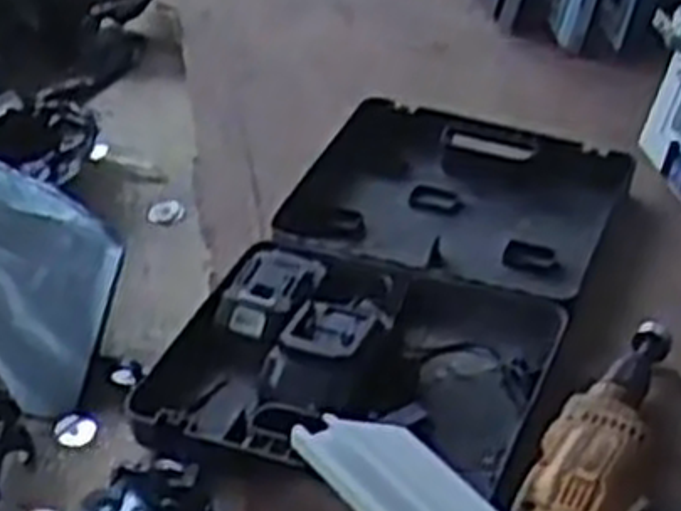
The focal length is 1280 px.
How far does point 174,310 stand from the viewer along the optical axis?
1.250 m

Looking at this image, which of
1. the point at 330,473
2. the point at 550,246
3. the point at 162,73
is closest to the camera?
the point at 330,473

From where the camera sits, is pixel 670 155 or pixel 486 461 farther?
pixel 670 155

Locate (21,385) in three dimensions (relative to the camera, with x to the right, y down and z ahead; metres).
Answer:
(-0.275, 0.113, 1.108)

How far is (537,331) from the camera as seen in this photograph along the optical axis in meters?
1.136

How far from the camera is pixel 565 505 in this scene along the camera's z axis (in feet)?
3.072

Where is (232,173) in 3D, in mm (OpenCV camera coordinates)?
(-117, -89, 1401)

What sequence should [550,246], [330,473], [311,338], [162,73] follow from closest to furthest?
1. [330,473]
2. [311,338]
3. [550,246]
4. [162,73]

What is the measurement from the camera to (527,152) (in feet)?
4.430

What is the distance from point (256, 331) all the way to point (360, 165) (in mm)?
299

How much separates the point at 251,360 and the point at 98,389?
0.135 m

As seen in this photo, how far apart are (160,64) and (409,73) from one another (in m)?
0.331

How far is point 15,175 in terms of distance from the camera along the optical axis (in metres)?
1.264

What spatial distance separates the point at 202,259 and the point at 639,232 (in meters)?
0.443

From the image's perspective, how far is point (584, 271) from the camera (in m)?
1.207

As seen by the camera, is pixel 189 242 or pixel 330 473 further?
pixel 189 242

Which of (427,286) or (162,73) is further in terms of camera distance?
(162,73)

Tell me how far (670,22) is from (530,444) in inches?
25.10

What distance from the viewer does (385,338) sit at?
44.28 inches

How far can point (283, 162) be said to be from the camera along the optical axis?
139.7 centimetres

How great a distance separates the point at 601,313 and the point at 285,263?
297 mm

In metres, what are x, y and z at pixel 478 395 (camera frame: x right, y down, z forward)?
(0.119, 0.121, 1.097)

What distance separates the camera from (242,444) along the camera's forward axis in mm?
1042
